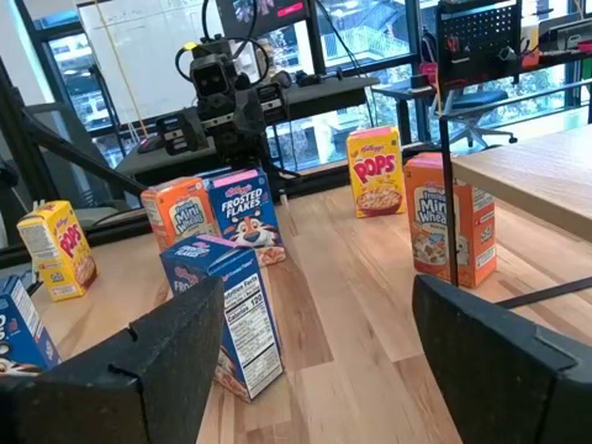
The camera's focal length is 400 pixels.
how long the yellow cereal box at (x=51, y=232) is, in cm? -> Approximately 13.1 cm.
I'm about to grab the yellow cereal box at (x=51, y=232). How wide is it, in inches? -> Approximately 3.1 in.
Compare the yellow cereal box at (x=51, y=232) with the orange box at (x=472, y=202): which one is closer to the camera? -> The orange box.
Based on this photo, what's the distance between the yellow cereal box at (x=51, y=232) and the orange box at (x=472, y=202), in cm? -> Approximately 51.0 cm.
